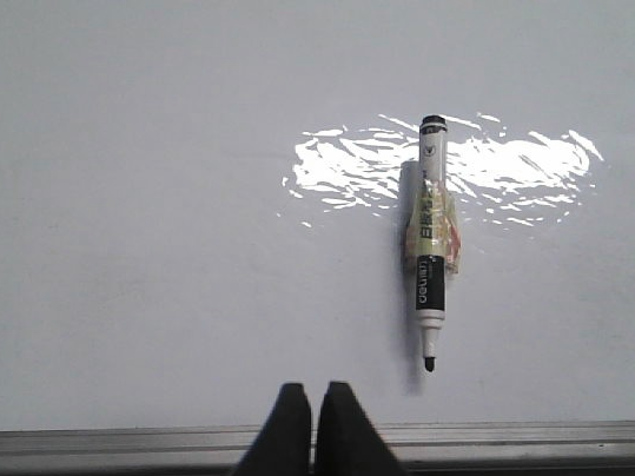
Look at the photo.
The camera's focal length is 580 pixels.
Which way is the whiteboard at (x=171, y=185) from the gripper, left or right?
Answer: left
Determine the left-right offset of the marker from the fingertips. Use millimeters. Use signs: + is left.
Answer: -64
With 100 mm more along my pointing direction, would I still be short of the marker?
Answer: Yes
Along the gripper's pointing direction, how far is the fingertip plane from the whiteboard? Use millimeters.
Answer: 221
